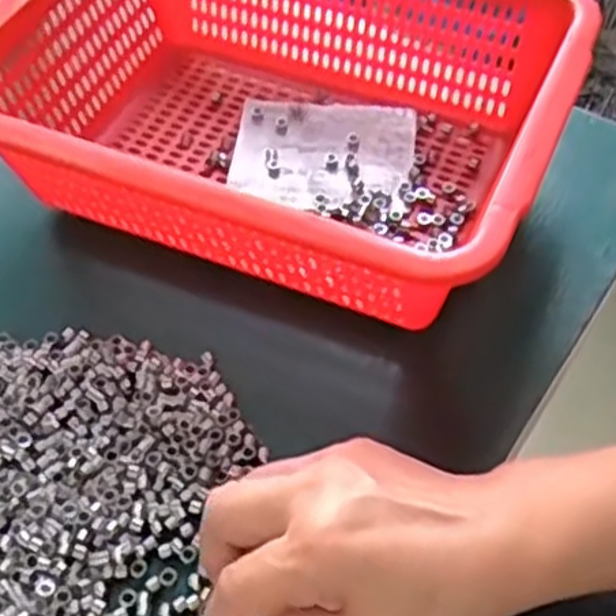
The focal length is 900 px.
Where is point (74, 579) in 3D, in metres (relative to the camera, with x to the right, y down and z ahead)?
(-0.100, 0.117, 0.399)

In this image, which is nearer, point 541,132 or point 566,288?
point 541,132

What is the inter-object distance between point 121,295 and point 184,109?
150mm

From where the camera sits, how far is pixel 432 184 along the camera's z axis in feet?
1.743

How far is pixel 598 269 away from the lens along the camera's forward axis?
0.497 meters

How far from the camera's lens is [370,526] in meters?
0.333

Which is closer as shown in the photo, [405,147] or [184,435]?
[184,435]

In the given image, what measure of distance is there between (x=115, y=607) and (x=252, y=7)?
0.383 m

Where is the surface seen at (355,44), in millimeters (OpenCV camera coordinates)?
(30, -168, 573)

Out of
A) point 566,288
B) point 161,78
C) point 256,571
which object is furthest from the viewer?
point 161,78

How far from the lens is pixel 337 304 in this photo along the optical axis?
1.560 ft

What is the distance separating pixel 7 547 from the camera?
0.407 m

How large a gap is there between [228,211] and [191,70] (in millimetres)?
245

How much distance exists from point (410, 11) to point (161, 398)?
0.278 m

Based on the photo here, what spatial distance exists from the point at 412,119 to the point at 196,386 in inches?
9.01

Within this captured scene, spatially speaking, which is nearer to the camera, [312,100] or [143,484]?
[143,484]

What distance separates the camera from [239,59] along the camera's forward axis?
609 millimetres

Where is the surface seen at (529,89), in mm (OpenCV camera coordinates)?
(133, -132, 535)

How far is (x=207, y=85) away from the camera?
597mm

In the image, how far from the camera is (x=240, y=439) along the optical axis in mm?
435

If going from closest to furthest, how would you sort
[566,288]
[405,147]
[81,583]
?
1. [81,583]
2. [566,288]
3. [405,147]

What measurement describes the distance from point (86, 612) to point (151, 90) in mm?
343

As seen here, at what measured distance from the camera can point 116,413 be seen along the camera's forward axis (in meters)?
0.449
